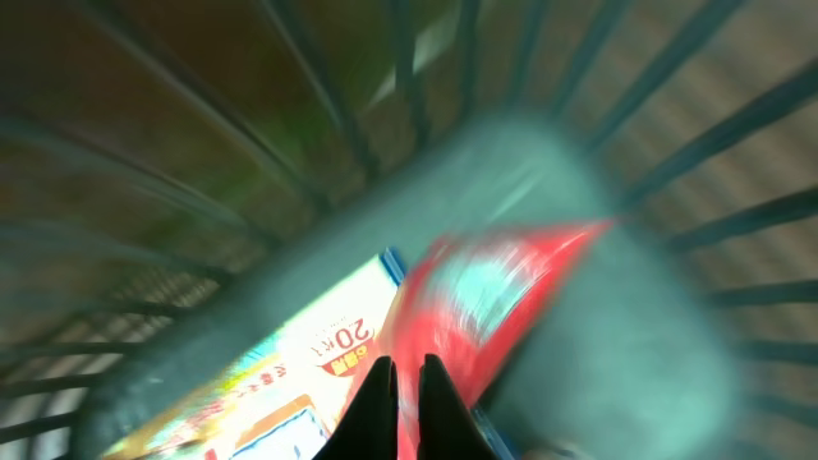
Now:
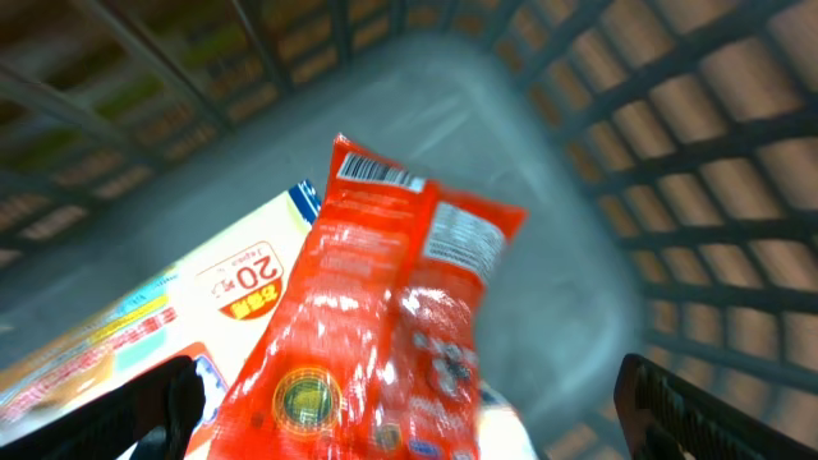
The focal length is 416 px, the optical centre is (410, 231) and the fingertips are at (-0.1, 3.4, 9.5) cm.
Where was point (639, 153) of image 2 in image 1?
[733, 202]
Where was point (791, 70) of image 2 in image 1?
out of view
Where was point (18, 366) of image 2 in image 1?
[167, 410]
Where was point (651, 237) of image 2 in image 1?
[757, 288]
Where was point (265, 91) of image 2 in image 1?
[355, 176]
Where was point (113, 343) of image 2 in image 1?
[236, 392]
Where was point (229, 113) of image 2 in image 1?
[328, 197]
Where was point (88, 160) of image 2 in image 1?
[219, 242]
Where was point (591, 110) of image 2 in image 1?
[671, 163]
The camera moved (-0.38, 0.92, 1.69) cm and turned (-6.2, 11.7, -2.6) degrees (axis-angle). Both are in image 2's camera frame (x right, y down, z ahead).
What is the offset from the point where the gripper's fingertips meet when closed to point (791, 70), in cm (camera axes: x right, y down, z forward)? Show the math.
Same point in image 1: out of view, so can't triangulate
Depth: about 11.3 cm
Right of the camera: about 10.5 cm
Down from the camera: about -4.4 cm
Offset = (right, down, depth) - fingertips = (10.5, -4.4, 11.3) - (-0.1, 3.4, 9.5) = (10.6, -7.8, 1.8) cm
Would closing now pinch that exact spot? no
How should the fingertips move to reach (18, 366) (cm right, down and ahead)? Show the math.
Same point in image 1: (167, 410)
Lens distortion: small
With the camera's turn undone = (167, 410) rotated by (6.2, -11.7, 2.6) degrees = (42, 368)
Shift in x = 42 - 18 = 24 px
Pixels from centre = 42 - 410 = -368 px
Depth = (focal length * move right - pixels from centre * move ahead) / shift = (416 * (-0.38) - (-368) * 1.69) / 24 = (-158.08 - (-621.92)) / 24 = 463.84 / 24 = 19.3 cm
Right of the camera: about -18.4 cm
Down from the camera: about 6.3 cm
Offset = (right, down, depth) - fingertips = (-18.4, 6.3, 19.3) - (-0.1, 3.4, 9.5) = (-18.3, 2.9, 9.8) cm
Would closing now pinch that exact spot? no
